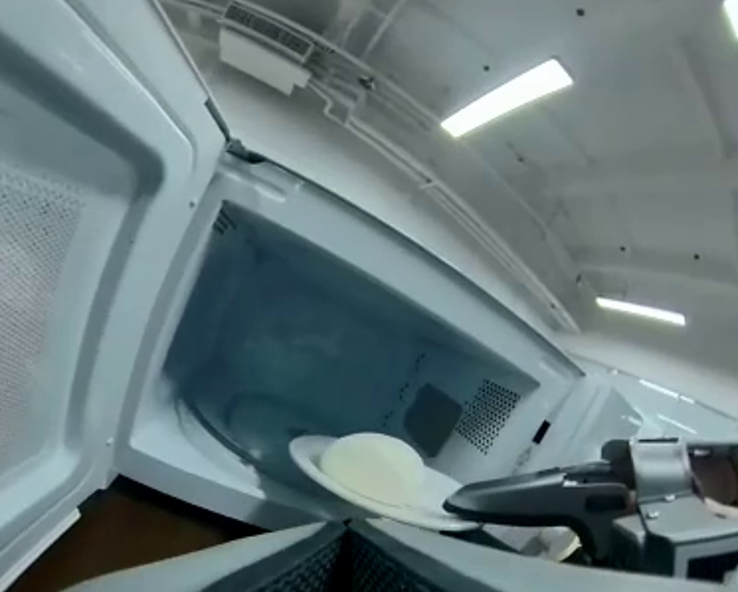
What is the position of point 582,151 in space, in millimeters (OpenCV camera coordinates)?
(2239, -1651, 2850)

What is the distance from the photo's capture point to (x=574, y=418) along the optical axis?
0.228 metres

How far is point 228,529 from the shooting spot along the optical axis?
0.173 m

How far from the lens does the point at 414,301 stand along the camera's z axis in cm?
20.6

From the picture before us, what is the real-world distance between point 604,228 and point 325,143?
3.644m

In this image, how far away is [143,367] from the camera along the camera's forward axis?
0.511 ft

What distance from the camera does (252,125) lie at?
10.177 feet

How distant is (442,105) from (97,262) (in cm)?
363.5

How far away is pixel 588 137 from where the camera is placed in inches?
104.86

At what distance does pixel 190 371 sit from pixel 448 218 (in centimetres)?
395.4

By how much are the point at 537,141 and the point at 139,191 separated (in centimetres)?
395.7

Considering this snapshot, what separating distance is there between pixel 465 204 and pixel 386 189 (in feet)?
3.132

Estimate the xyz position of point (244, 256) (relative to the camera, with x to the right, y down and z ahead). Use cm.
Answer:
(-15.8, -5.5, 37.5)

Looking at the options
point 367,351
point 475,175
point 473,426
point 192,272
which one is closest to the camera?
point 192,272

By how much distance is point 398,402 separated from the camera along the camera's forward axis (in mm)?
446

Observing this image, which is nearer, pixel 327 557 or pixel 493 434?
pixel 327 557

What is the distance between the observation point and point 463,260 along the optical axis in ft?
13.268

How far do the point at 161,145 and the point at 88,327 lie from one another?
88 mm

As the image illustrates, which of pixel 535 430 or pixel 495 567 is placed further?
pixel 535 430

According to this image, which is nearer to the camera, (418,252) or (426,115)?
(418,252)

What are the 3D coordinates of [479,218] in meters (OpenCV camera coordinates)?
(1.355, -0.987, 3.697)

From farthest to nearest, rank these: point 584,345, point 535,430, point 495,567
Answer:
point 584,345, point 535,430, point 495,567

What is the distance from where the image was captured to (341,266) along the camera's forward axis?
200 mm
